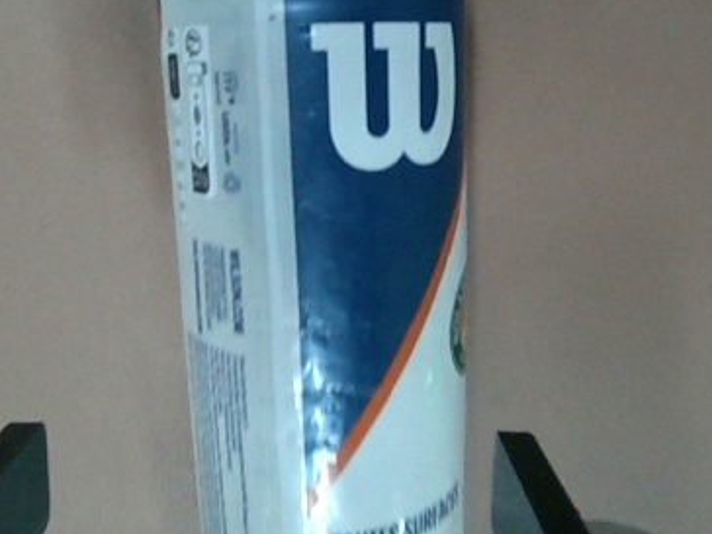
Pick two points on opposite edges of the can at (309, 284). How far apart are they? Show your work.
Real span ≈ 6.8 cm
Opposite edges: (180, 284), (464, 284)
Apparent span = 464 − 180 = 284 px
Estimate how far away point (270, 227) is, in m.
0.16
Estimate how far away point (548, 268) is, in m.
0.24
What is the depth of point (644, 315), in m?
0.24
